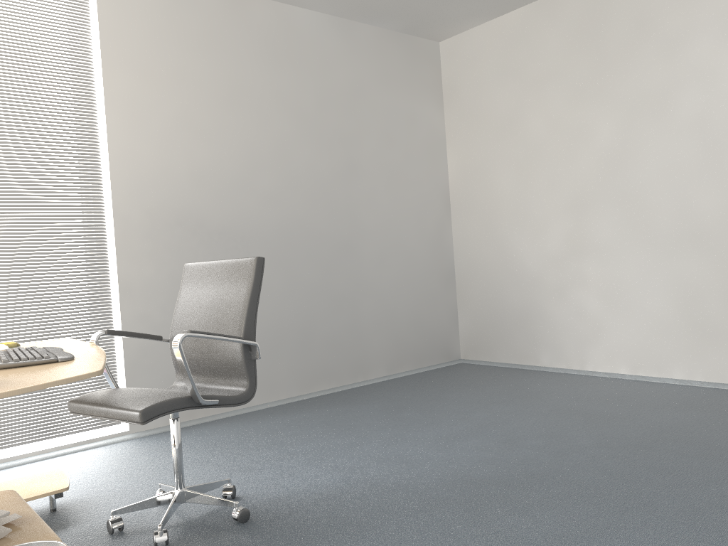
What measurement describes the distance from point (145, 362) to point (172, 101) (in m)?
1.72

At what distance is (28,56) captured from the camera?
12.1 ft

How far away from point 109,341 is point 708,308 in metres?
3.90

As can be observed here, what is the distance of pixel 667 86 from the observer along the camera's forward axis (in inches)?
170

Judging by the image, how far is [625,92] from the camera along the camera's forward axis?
179 inches

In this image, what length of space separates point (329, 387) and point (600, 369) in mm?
2089

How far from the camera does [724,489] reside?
2.48 meters

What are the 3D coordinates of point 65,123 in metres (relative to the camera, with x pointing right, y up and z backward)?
(-1.80, 0.90, -3.80)

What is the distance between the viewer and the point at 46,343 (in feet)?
9.18

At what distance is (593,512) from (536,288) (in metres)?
3.03

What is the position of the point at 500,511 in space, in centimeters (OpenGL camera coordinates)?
(53, -92, -242)

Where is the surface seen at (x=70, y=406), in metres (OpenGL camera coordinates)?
(-1.13, -0.52, -2.44)

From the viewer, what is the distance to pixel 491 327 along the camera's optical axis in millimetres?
5612

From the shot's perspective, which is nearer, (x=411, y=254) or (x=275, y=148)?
(x=275, y=148)

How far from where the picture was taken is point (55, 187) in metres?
3.76

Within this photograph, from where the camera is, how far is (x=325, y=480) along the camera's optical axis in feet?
9.55

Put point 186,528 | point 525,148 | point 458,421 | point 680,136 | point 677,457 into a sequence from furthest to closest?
point 525,148 → point 680,136 → point 458,421 → point 677,457 → point 186,528

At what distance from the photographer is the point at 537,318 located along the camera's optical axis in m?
5.24

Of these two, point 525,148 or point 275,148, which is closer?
point 275,148

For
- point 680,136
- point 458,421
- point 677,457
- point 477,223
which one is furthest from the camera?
point 477,223

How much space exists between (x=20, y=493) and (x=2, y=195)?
1782 millimetres

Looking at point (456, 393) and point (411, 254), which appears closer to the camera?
point (456, 393)

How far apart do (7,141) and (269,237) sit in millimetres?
1758
